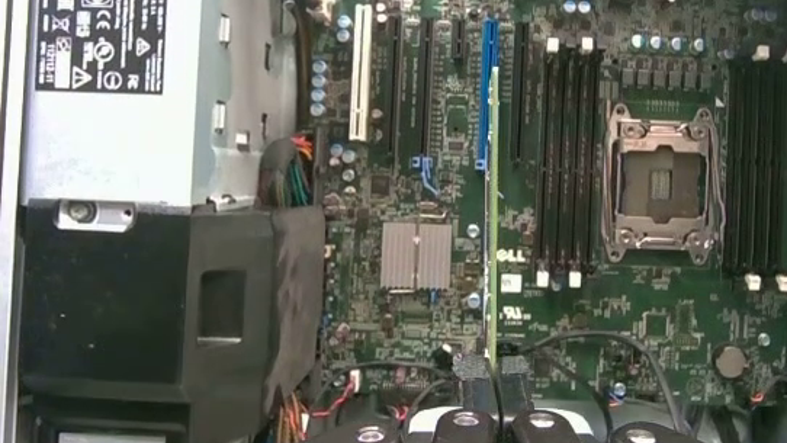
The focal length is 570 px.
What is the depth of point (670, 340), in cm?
37.4
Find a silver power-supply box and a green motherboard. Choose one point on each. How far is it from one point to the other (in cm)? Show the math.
Silver power-supply box: at (174, 140), depth ≈ 22.5 cm
Green motherboard: at (654, 314), depth ≈ 37.4 cm
Difference in the image plane ≈ 26.3 cm
Depth difference = 37.4 - 22.5 = 14.9 cm
Distance = √(difference in the image plane² + depth difference²) = √(26.3² + 14.9²) = 30.2 cm
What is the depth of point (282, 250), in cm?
26.6
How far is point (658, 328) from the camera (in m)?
0.37
